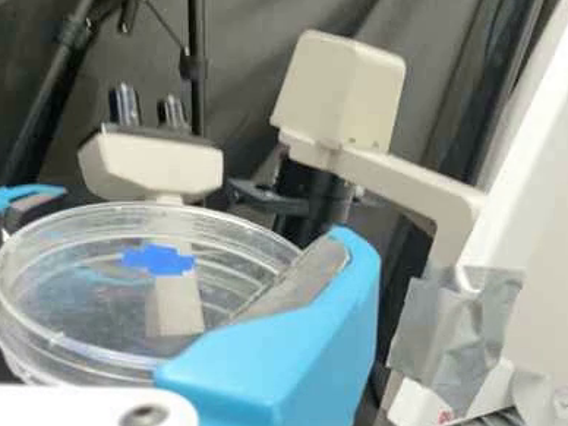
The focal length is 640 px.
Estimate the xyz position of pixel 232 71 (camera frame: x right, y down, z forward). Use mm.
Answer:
(-69, -190, 856)

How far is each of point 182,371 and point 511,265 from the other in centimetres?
27.7

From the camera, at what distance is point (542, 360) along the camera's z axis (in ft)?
3.450

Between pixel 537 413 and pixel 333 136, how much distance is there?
0.671 ft

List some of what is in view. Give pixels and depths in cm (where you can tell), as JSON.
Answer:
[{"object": "dish", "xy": [73, 292]}, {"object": "microscope", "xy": [346, 90], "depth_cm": 40.2}]

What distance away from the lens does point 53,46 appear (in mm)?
722

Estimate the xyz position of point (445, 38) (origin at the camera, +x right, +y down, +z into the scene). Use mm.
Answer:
(253, -274, 971)

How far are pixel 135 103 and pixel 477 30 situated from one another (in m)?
0.609

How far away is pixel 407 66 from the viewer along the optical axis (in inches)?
37.88

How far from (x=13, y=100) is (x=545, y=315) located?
0.848m

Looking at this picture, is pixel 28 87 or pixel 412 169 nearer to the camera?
pixel 412 169

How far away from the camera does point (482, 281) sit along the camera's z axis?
309 millimetres

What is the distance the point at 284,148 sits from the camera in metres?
0.440

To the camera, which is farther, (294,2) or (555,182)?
(294,2)

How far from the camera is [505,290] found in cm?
32.2

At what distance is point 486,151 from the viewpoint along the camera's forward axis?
99.4cm

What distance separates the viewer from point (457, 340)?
31.2cm

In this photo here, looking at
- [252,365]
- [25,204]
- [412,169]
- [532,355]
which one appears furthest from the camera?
[532,355]
